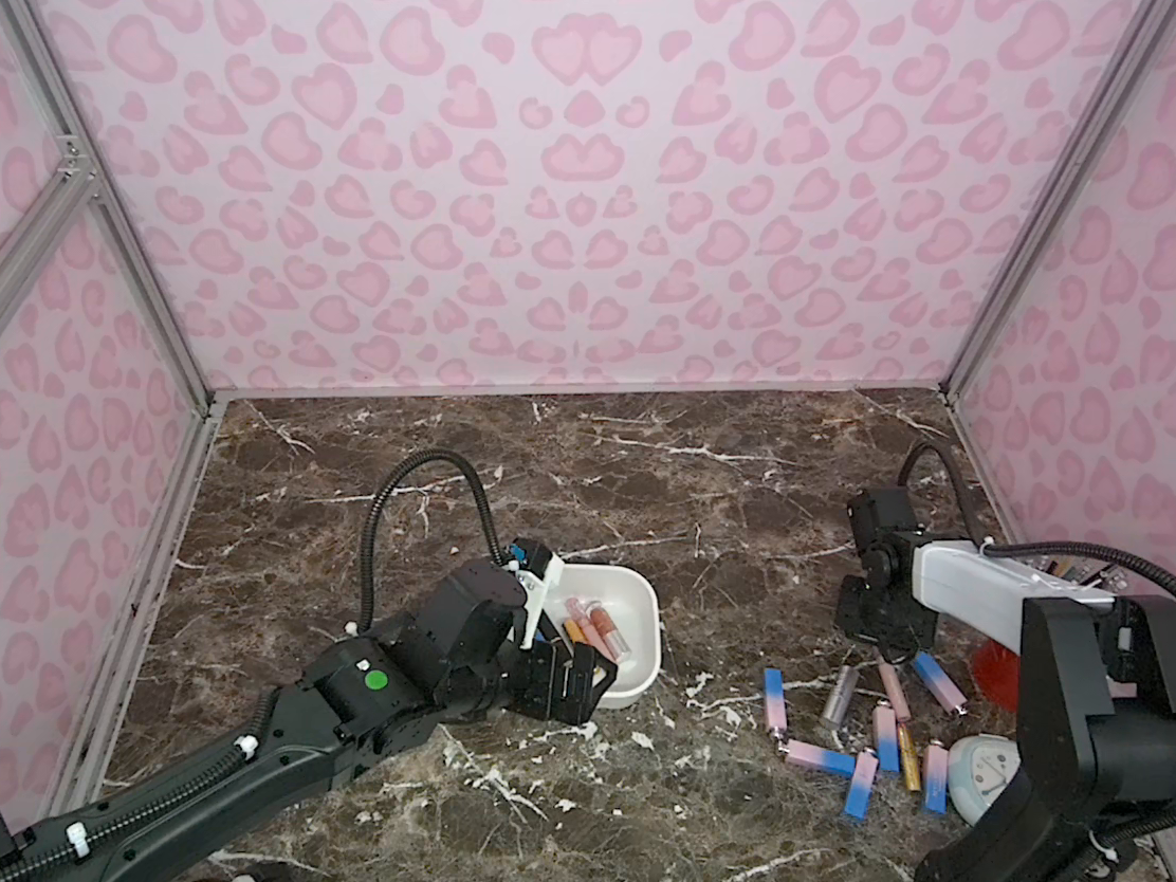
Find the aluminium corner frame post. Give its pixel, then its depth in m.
(41, 51), 0.850 m
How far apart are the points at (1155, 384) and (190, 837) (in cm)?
104.2
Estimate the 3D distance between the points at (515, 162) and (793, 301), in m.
0.455
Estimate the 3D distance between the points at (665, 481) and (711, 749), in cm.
38.3
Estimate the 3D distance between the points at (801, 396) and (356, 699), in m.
0.915
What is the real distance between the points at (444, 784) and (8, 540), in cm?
53.9
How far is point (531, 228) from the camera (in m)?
1.070
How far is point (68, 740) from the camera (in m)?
0.942
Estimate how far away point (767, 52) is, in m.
0.897
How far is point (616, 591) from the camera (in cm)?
97.5
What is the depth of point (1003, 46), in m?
0.887
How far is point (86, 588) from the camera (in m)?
0.995
